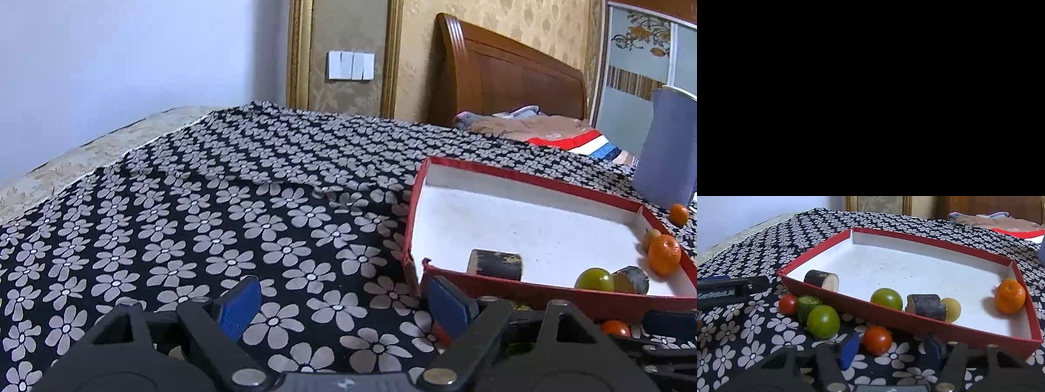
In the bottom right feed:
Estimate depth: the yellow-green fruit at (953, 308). 186mm.
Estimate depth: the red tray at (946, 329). 157mm.
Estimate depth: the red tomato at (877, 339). 147mm.
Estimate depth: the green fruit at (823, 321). 165mm.
